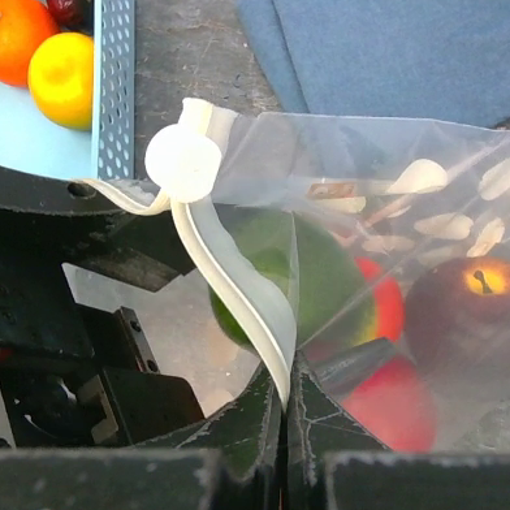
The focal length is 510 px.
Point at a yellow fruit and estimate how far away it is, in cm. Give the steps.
Pixel: (61, 69)
Opposite edges: (61, 33), (61, 125)
Size in the image = 125 - 33 = 92 px
Real size: about 7.2 cm
Depth = focal length * real size / size in the image = 510 * 7.2 / 92 = 39.9 cm
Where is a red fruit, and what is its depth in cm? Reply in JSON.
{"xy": [70, 4], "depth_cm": 43.3}
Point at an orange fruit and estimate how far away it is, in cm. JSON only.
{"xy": [12, 24], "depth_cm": 42.0}
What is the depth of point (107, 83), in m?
0.378
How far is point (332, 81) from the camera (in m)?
0.413
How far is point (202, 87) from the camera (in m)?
0.449
